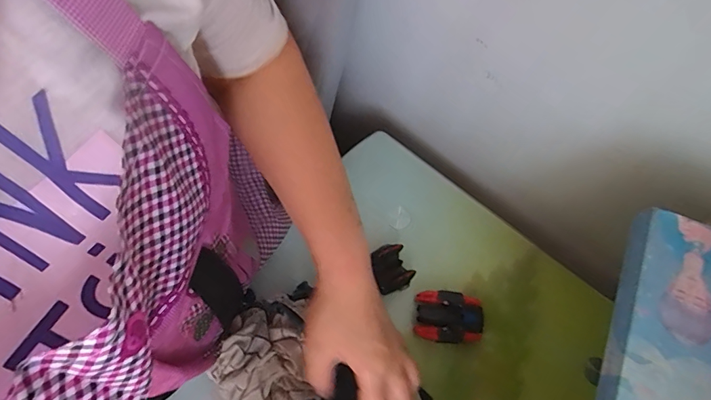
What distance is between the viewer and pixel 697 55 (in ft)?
0.962

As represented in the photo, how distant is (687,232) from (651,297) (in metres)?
0.064

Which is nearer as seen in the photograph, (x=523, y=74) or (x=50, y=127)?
(x=50, y=127)

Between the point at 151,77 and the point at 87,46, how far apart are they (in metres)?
0.031

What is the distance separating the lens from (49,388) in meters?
0.146

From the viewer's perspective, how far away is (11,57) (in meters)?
0.159

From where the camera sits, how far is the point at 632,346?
284mm

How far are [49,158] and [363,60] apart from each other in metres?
0.435

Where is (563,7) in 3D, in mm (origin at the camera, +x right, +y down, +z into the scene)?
(156, -144, 317)

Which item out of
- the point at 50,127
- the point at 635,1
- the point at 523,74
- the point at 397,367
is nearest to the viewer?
the point at 50,127

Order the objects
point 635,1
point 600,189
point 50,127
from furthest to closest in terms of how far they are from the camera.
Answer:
point 600,189 → point 635,1 → point 50,127

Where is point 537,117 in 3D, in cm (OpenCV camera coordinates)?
(20.1, -9.1, 46.7)

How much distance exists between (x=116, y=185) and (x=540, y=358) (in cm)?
49.7

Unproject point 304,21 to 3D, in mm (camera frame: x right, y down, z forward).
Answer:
(-53, -186, 442)

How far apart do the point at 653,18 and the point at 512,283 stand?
333mm

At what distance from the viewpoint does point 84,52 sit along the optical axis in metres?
0.171

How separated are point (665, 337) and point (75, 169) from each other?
0.366 m

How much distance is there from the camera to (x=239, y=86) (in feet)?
1.114

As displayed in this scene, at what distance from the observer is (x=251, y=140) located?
353 millimetres

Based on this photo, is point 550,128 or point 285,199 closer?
point 285,199

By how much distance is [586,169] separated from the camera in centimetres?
48.7

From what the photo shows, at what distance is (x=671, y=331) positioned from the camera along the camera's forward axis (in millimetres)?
292

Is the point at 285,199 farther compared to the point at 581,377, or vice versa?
the point at 581,377
